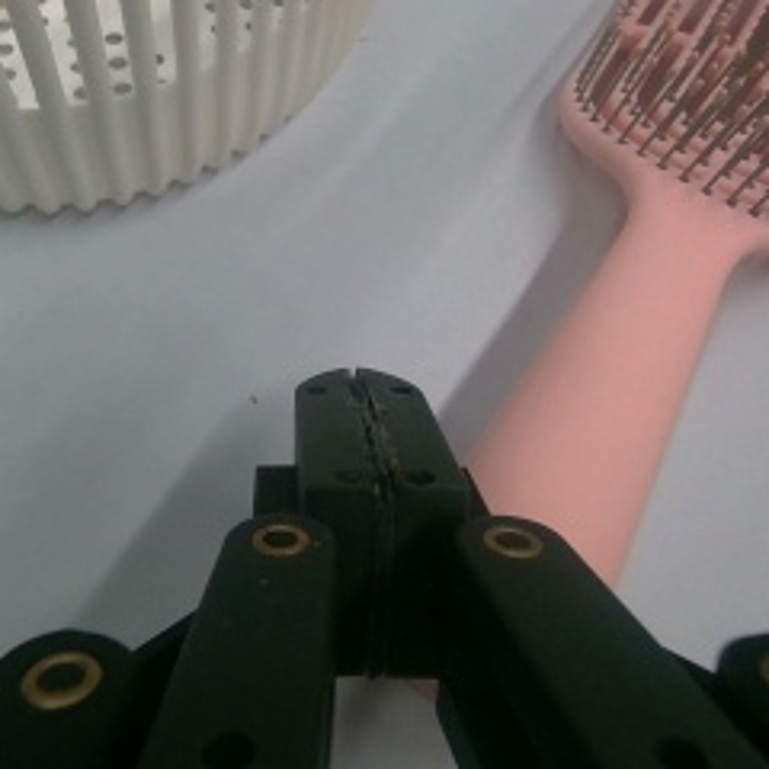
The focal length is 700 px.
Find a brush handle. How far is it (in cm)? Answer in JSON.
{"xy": [568, 456], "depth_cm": 9.7}
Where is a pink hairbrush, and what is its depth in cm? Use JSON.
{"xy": [757, 110], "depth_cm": 14.9}
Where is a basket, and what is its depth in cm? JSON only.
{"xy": [49, 104], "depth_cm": 11.3}
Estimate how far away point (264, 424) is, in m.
0.13
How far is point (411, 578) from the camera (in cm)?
7.8
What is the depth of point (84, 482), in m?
0.12
